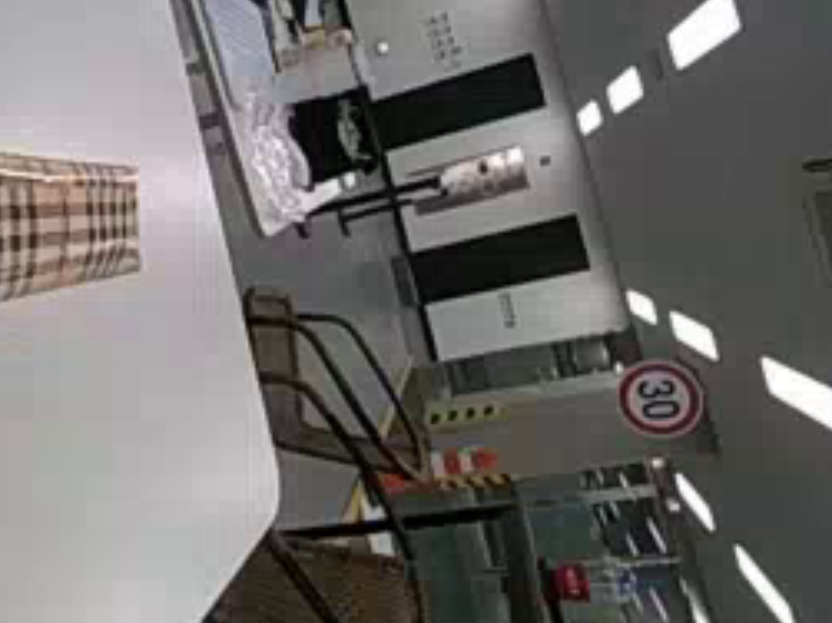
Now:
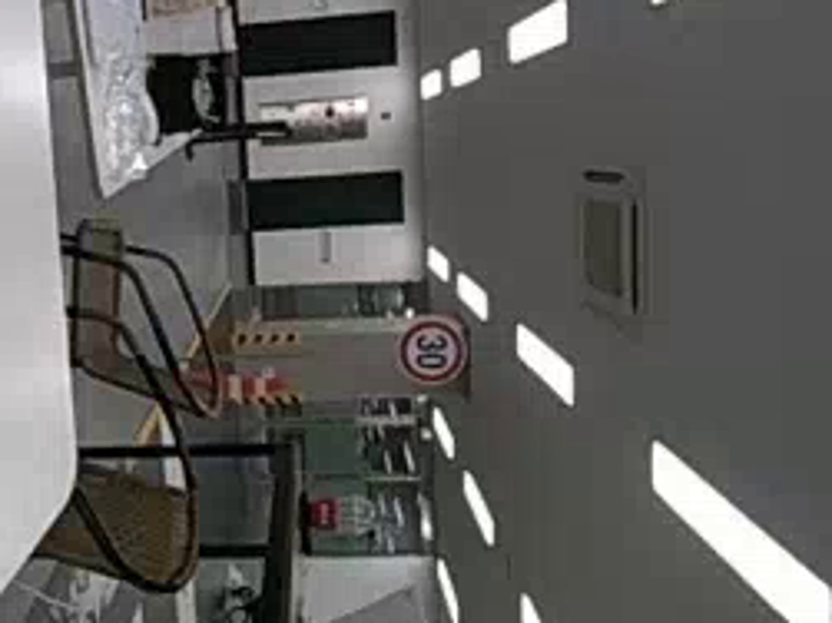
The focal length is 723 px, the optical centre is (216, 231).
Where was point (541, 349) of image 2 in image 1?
[802, 382]
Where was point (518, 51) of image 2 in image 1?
[684, 55]
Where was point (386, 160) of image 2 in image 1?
[555, 207]
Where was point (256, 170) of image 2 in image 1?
[417, 241]
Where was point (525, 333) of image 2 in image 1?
[774, 366]
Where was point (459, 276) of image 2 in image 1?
[671, 316]
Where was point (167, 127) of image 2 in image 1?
[318, 174]
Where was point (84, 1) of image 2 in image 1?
[217, 53]
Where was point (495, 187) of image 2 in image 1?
[692, 207]
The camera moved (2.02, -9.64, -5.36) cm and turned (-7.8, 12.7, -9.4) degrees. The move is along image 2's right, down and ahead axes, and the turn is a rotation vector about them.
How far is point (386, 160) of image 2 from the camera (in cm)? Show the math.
Match in image 1: (555, 207)
Lens distortion: small
Without the rotation = (555, 207) rotated by (7.8, -12.7, 9.4) degrees = (385, 153)
Shift in y = 153 - 160 = -7 px, too small to triangulate
Estimated depth: about 989.2 cm
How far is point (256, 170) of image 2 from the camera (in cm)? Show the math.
Match in image 1: (417, 241)
Lens distortion: small
Without the rotation = (417, 241) rotated by (7.8, -12.7, 9.4) degrees = (257, 162)
Shift in y = 162 - 170 = -8 px, too small to triangulate
Estimated depth: about 1009.9 cm
